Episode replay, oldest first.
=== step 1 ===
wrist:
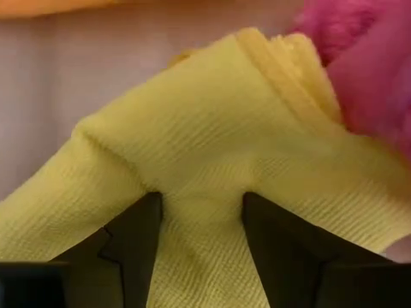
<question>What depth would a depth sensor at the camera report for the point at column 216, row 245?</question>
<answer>The camera is 104 mm from the point at column 216, row 245.</answer>
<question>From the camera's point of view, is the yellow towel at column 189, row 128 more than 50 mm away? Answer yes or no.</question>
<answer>yes</answer>
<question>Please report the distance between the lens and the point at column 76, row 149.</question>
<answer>It's roughly 86 mm from the lens.</answer>
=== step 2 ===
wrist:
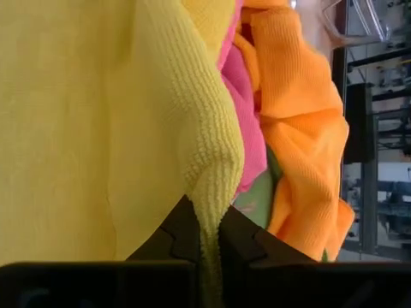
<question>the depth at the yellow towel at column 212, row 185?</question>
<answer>I'd estimate 85 mm.</answer>
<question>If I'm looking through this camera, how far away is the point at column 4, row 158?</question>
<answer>Depth: 119 mm.</answer>
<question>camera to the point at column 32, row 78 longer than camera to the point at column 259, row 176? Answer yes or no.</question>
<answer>no</answer>
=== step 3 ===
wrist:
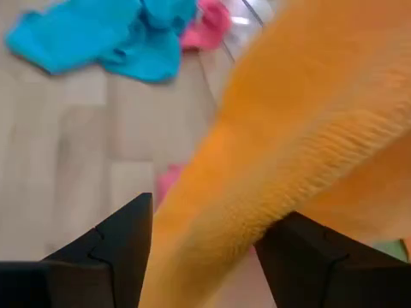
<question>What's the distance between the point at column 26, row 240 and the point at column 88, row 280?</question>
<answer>Roughly 200 mm in a straight line.</answer>
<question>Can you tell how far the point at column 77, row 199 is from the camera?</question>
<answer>It's 232 mm away.</answer>
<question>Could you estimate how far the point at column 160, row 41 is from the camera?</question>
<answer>The camera is 373 mm from the point at column 160, row 41.</answer>
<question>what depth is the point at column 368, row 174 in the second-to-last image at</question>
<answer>Around 2843 mm.</answer>
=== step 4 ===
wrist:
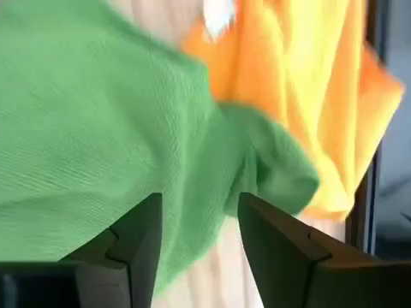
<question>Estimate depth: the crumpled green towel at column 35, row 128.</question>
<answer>It's 123 mm away.</answer>
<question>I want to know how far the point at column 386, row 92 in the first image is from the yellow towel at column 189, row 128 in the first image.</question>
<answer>roughly 62 mm</answer>
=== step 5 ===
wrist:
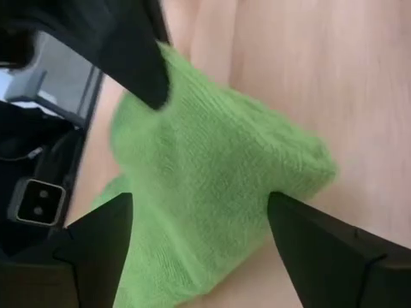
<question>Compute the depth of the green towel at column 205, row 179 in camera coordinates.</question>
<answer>About 121 mm.</answer>
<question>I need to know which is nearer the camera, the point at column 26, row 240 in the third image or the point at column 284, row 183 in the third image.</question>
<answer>It's the point at column 284, row 183 in the third image.</answer>
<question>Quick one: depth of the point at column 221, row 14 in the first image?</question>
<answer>That's 102 mm.</answer>
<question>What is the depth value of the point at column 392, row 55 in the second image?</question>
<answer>Its depth is about 2850 mm.</answer>
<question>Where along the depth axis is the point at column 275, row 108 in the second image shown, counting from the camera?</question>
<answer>The camera is 243 mm from the point at column 275, row 108 in the second image shown.</answer>
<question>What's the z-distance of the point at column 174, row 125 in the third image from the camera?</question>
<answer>Close to 319 mm.</answer>
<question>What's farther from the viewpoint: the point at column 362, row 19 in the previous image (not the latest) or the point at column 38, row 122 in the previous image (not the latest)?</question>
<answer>I'd go with the point at column 362, row 19 in the previous image (not the latest).</answer>
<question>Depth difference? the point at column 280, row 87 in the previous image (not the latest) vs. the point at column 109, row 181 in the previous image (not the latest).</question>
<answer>Just about 37 mm.</answer>
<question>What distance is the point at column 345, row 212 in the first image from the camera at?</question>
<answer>The camera is 103 mm from the point at column 345, row 212 in the first image.</answer>
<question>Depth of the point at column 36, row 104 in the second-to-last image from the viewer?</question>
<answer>I'd estimate 123 mm.</answer>
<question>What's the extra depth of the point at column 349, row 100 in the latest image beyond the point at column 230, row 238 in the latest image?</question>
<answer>About 32 mm.</answer>
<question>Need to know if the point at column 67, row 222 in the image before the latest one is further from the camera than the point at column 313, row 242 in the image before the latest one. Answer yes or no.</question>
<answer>yes</answer>
